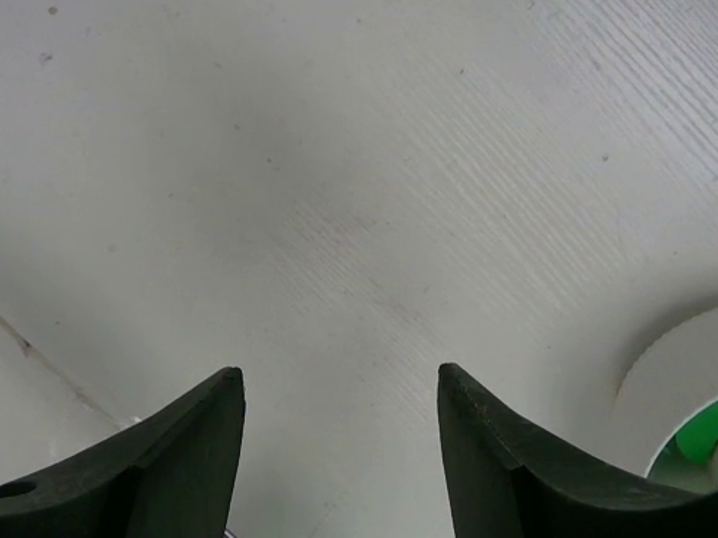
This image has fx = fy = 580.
* **camera-nearest of pixel (210, 532) and pixel (444, 527):** Pixel (210, 532)
* **pixel (210, 532) to pixel (561, 85) straight line:** 0.27 m
* **sensor-to-pixel (488, 138) distance:** 0.31 m
* **camera proximity pixel (714, 122) vs pixel (346, 230):** Pixel (714, 122)
* **Euclidean pixel (346, 230)–pixel (444, 527):** 0.22 m
* **lens-to-pixel (389, 181) distance:** 0.33 m
* **pixel (561, 85) range from camera:** 0.30 m
